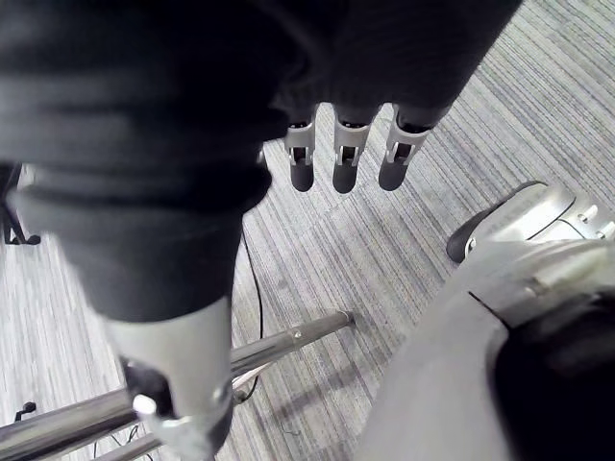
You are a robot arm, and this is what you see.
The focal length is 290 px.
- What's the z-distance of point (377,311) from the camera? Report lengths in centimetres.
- I'd estimate 59.8 centimetres.
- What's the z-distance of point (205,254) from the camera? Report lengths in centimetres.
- I'd estimate 6.3 centimetres.
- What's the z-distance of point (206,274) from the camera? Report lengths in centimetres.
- I'd estimate 6.7 centimetres.
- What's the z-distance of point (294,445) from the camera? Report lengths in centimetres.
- I'd estimate 67.8 centimetres.
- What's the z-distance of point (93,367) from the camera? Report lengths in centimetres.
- I'd estimate 105.7 centimetres.
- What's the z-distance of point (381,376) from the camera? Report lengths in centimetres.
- I'd estimate 58.6 centimetres.
